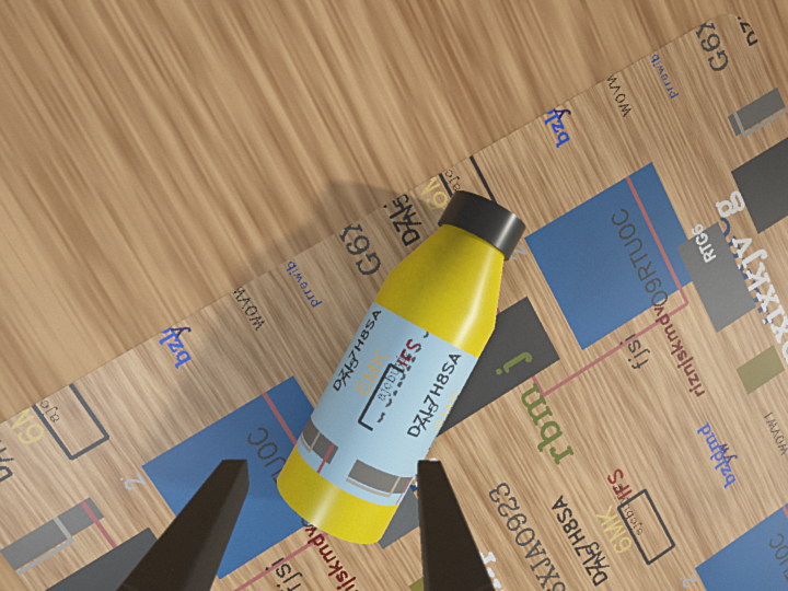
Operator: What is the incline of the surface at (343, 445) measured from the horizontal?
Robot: Roughly 30°
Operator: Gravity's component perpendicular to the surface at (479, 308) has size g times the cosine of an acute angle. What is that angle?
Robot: Roughly 31°
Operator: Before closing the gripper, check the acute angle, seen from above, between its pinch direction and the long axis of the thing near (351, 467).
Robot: Roughly 61°
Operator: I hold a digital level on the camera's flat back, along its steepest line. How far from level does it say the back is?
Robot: Roughly 10°
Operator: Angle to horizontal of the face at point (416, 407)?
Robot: Roughly 11°
